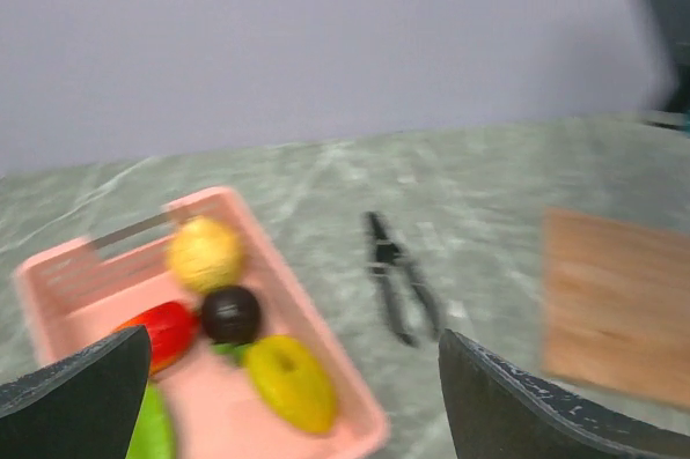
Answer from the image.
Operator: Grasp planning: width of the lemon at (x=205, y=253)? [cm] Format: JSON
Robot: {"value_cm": 7.6}
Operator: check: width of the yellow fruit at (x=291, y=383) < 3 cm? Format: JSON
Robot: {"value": false}
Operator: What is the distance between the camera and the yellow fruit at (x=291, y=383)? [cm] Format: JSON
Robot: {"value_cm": 42.0}
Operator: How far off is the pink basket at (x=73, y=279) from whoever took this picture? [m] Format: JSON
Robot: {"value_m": 0.476}
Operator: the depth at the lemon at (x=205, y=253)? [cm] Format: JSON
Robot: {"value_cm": 46.6}
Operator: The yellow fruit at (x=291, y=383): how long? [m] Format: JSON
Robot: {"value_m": 0.100}
